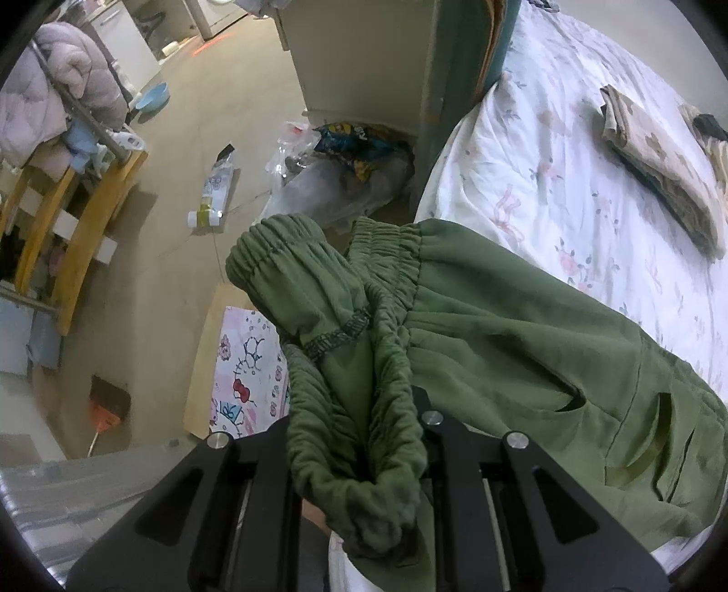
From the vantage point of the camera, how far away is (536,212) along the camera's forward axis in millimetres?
211

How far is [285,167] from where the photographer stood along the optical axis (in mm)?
659

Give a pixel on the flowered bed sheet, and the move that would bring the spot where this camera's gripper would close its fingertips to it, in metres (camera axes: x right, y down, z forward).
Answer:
(569,137), offset (0.247, -0.222, 0.101)

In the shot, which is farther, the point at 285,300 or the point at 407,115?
the point at 407,115

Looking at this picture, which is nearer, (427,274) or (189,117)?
(427,274)

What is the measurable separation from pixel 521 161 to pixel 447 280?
162 mm

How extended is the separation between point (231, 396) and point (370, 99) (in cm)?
73.0

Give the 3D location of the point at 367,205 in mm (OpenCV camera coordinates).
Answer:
(7, -219, 676)

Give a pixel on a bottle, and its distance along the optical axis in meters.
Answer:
(214, 191), 0.736 meters

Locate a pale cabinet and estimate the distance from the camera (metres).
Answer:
[364, 55], 0.423 metres

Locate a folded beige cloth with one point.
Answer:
[660,182]

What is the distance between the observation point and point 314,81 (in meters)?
0.55

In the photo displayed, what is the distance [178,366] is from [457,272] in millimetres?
788

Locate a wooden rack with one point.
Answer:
(82, 228)

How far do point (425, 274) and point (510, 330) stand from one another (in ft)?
0.22

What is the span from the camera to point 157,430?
0.60 m

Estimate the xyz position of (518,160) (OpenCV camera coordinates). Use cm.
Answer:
(15.0, -12.9, 22.3)

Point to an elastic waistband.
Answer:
(391, 246)

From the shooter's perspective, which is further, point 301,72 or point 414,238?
point 301,72

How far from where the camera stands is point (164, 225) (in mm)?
770

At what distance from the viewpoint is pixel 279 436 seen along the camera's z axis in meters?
0.07

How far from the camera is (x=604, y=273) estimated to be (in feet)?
0.65

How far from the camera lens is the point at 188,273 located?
71.6cm
